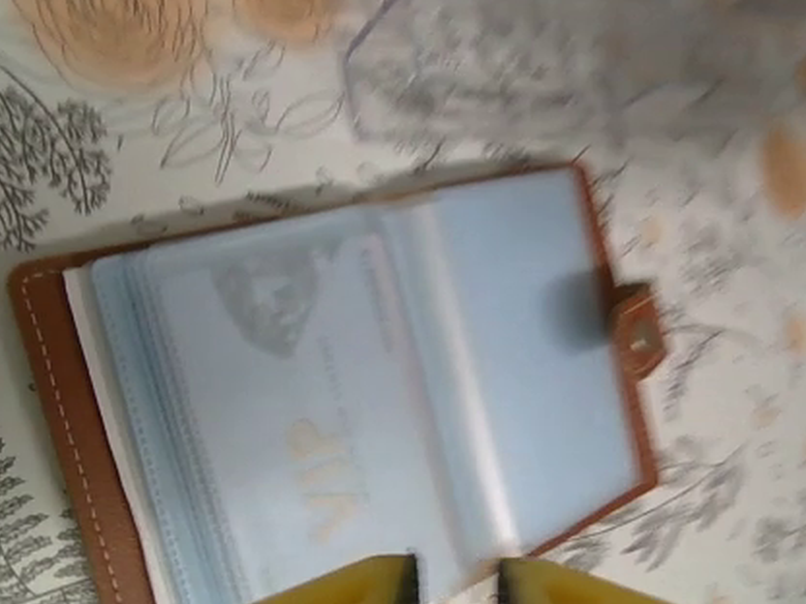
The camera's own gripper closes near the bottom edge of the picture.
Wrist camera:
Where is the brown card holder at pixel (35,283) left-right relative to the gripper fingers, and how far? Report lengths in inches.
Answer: Approximately 3.1 inches to the left.
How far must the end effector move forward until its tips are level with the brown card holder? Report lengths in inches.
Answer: 2.4 inches more.
